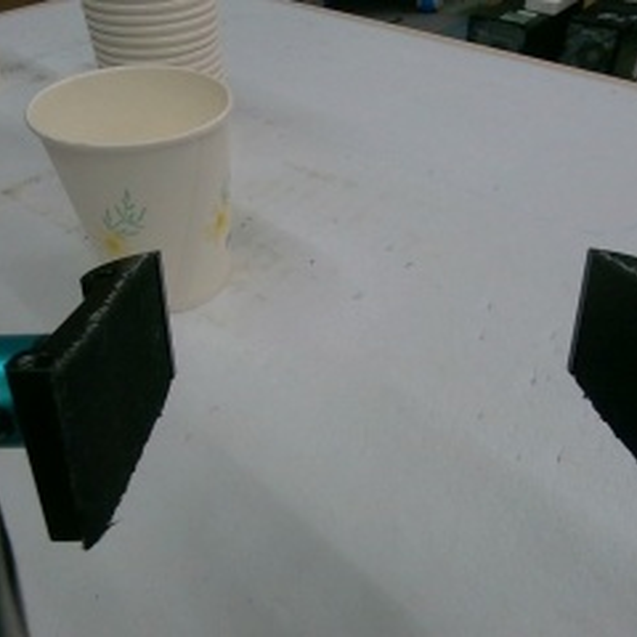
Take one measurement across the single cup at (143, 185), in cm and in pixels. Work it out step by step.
True span ≈ 6.1 cm
Edge pixels: (63, 184), (230, 188)
Span in pixels = sqrt((230 - 63)^2 + (188 - 184)^2) = 167 px
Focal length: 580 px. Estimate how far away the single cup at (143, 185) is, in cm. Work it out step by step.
Depth = focal length * true span / span in pixels = 580 * 6.1 / 167 = 21.2 cm
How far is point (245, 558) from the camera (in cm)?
16.6
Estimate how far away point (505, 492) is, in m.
0.18
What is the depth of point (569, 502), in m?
0.18
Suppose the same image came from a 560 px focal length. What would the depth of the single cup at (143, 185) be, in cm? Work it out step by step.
Depth = focal length * true span / span in pixels = 560 * 6.1 / 167 = 20.5 cm
